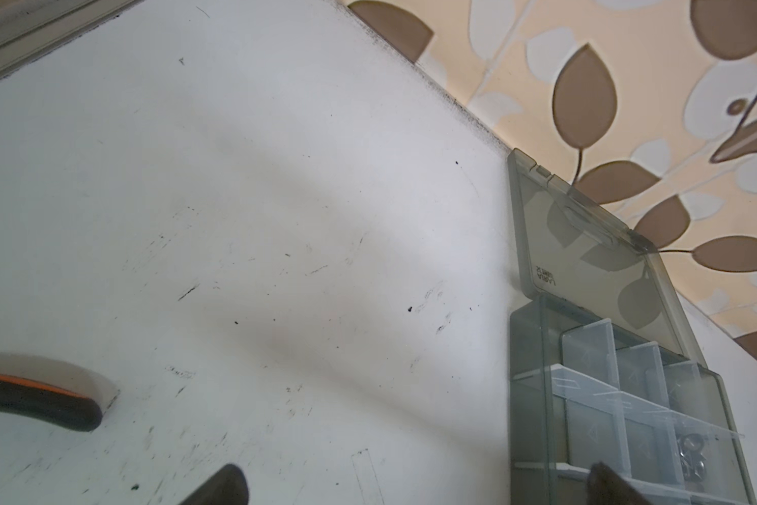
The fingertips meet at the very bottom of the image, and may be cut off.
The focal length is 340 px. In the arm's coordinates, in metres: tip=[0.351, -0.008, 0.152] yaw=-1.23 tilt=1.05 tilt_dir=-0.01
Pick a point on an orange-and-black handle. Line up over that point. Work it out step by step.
Orange-and-black handle: at (44, 399)
Where the gripper would land: (296, 481)
Gap right in the picture: about -0.118 m
Gap up in the picture: about 0.030 m
Picture right, in the arm's axes = (cos(yaw), sin(yaw)) = (cos(-1.23), sin(-1.23)) = (0.334, -0.942)
Picture up, in the arm's axes = (-sin(yaw), cos(yaw)) = (0.942, 0.334)
Move = gap right * picture right + gap up * picture up = -0.118 * (0.334, -0.942) + 0.030 * (0.942, 0.334) = (-0.011, 0.121) m
Target = tip + move = (0.351, -0.008) + (-0.011, 0.121) = (0.340, 0.113) m
Distance to move = sqrt((-0.011)^2 + 0.121^2) = 0.121 m
Already lined up (within 0.02 m)? 0.121 >= 0.02, so no
